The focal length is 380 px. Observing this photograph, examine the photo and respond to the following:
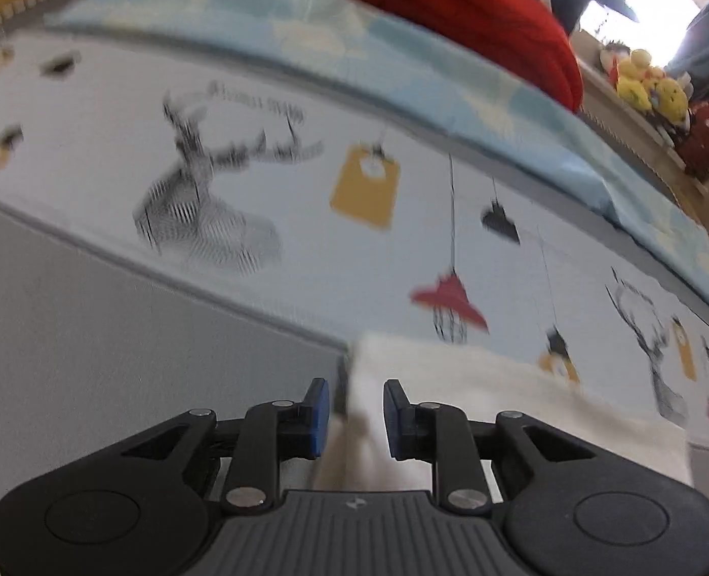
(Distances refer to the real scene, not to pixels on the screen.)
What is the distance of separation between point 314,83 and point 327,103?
0.054 m

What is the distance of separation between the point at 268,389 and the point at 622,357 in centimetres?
42.4

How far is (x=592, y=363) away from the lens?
35.8cm

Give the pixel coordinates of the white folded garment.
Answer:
(495,389)

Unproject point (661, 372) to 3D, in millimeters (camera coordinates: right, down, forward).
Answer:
(450, 121, 410)

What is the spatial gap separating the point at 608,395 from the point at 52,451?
1.642 ft

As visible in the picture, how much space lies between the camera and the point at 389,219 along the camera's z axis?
0.358 m

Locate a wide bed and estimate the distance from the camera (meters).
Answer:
[90,343], 0.200 meters

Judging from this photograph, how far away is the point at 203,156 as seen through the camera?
12.63 inches

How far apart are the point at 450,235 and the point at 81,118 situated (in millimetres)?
418

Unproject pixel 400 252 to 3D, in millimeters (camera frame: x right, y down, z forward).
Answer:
(42, -32, 339)

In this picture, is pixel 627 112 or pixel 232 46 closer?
pixel 232 46

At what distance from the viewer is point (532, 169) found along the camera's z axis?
1.789ft

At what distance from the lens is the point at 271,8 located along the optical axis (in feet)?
1.636

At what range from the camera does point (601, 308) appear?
1.390 feet

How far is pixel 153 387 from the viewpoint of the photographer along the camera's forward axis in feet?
0.668

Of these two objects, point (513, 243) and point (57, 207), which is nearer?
point (57, 207)

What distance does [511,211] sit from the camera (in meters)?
0.457

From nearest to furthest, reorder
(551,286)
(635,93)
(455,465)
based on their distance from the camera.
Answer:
(455,465), (551,286), (635,93)
